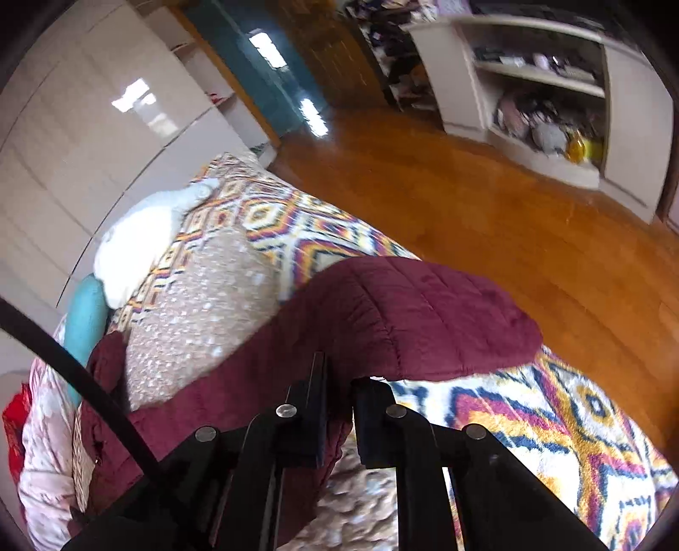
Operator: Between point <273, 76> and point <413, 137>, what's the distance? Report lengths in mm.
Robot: 1973 mm
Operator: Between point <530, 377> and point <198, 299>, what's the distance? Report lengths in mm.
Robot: 387 mm
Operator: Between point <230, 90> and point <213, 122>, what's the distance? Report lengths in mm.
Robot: 670 mm
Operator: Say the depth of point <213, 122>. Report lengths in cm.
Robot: 143.0 cm
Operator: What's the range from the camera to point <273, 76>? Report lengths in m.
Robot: 2.045 m
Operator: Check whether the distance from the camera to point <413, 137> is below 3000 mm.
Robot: yes
